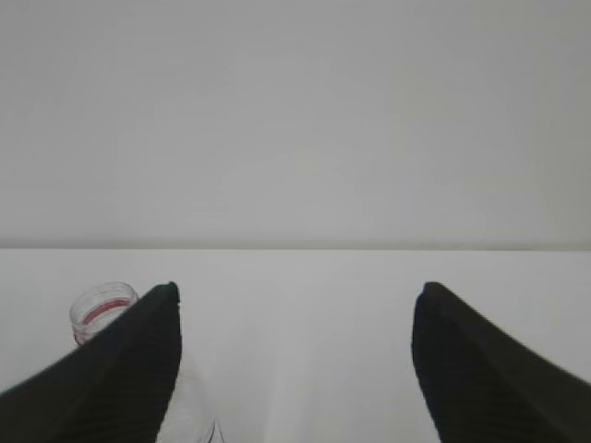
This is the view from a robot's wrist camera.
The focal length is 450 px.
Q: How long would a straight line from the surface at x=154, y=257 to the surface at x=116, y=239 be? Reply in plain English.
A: The estimated distance from the surface at x=116, y=239 to the surface at x=154, y=257 is 2.7 inches.
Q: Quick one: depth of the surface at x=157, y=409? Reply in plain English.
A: In camera coordinates, the surface at x=157, y=409 has a depth of 3.8 inches.
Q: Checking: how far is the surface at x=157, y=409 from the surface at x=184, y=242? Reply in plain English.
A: The actual distance between the surface at x=157, y=409 and the surface at x=184, y=242 is close to 20.4 inches.
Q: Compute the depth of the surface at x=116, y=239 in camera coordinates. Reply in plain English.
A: The camera is separated from the surface at x=116, y=239 by 24.0 inches.
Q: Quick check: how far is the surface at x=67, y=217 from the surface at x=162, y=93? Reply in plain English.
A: distance from the surface at x=67, y=217 to the surface at x=162, y=93 is roughly 9.2 inches
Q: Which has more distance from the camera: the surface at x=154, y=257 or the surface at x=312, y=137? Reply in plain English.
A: In terms of distance to the camera, between the surface at x=312, y=137 and the surface at x=154, y=257 the larger belongs to the surface at x=154, y=257.
